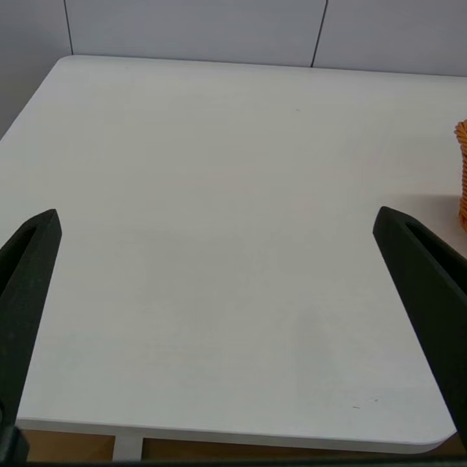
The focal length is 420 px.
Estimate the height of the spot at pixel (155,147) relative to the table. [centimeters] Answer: 0.0
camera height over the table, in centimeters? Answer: 27.2
